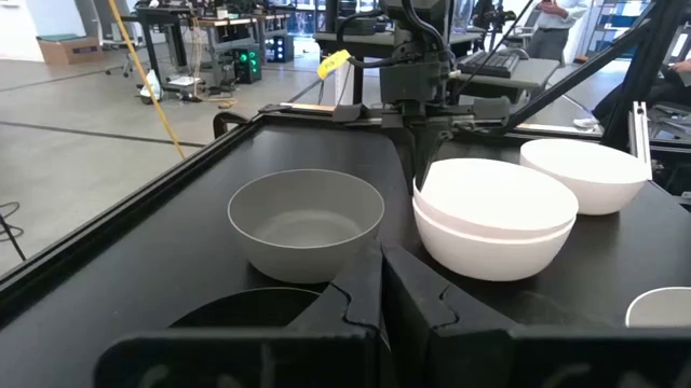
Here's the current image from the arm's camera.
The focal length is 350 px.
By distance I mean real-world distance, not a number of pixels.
The distance separating point [187, 127] and point [77, 91] is roughly 92.1 inches.
Depth-wise, point [77, 91] exceeds point [405, 235] by 164.3 inches.
Between point [187, 127] and point [582, 194], the one that lies farther from the camera is point [187, 127].
Comparing point [457, 254] and point [647, 296], the smaller distance from the camera belongs to point [647, 296].
